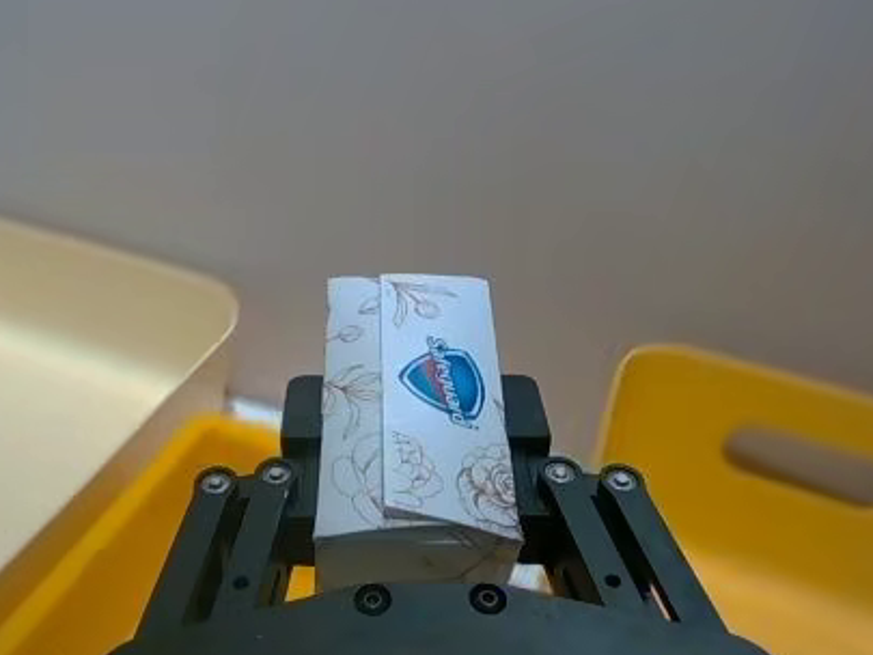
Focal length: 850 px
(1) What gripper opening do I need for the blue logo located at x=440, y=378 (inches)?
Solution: Around 0.6 in
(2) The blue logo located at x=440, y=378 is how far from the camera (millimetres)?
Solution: Around 159 mm
